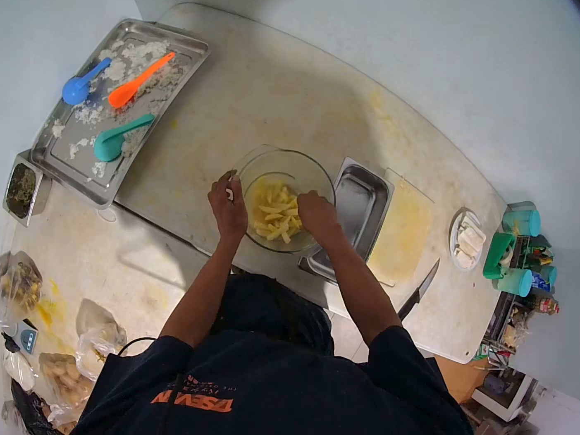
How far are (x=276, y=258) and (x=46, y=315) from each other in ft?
2.699

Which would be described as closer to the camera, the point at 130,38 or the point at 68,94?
the point at 68,94

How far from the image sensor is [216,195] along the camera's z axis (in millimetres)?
506

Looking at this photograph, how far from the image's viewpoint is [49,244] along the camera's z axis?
0.527 m

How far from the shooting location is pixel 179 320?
1.122ft

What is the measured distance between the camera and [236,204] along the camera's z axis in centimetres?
49.6

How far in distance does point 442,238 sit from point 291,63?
0.787 m

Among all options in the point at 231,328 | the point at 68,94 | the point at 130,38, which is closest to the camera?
the point at 231,328

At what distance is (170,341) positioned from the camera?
313 mm

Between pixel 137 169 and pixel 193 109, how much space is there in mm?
235

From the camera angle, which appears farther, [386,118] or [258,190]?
[386,118]

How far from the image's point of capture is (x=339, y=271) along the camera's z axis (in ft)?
1.457

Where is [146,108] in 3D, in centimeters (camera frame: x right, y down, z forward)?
(-41.0, -33.2, 61.6)

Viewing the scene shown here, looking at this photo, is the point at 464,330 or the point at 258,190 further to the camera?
the point at 464,330

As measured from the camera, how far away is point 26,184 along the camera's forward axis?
18.82 inches

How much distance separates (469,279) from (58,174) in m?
1.535

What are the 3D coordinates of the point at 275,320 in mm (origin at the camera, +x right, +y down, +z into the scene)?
(-24, 193, 451)

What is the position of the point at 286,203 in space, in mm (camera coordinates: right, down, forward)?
(-9, -35, 641)

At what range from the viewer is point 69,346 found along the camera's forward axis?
1.705ft

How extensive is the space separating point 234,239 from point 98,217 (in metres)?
0.440

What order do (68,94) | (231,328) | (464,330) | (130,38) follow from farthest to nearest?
(464,330) → (130,38) → (68,94) → (231,328)

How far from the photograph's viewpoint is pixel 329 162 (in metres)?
0.743

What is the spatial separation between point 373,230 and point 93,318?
0.889 m
